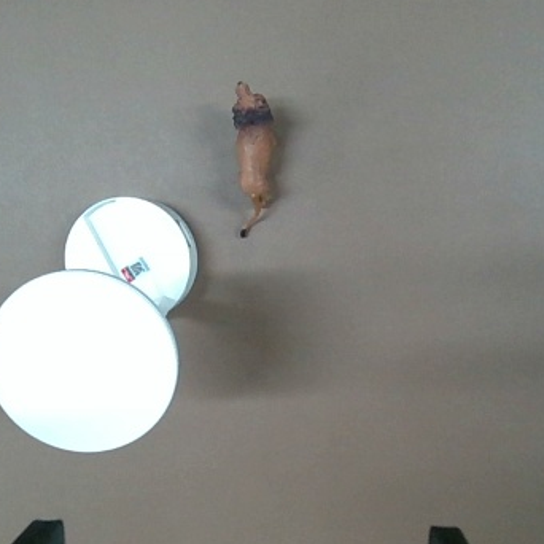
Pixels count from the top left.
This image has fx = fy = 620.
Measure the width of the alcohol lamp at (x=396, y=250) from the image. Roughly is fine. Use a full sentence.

I can't spot any alcohol lamp.

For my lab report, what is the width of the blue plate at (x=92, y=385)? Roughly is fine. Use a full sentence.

This photo doesn't show any blue plate.

